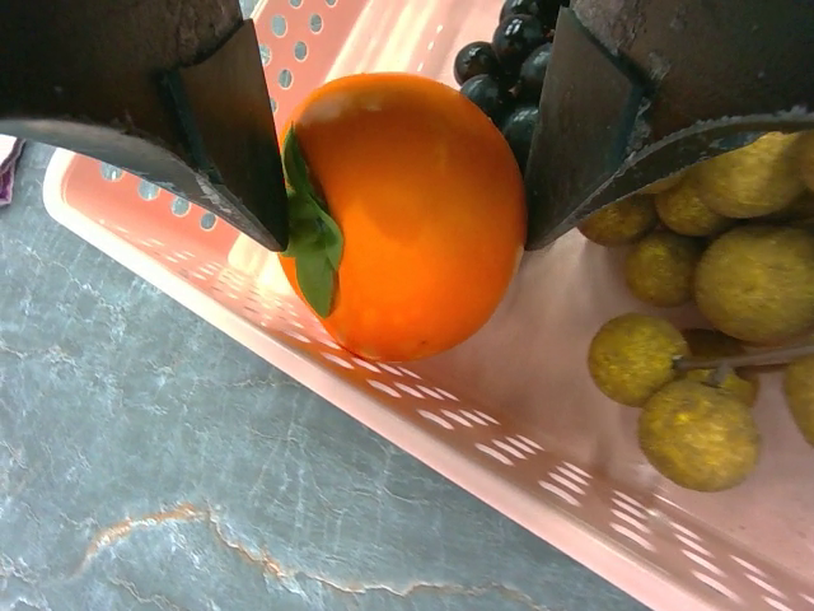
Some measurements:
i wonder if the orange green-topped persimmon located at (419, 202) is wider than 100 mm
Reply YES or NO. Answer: NO
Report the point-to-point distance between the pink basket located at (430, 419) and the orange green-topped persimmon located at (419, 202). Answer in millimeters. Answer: About 51 mm, straight-line.
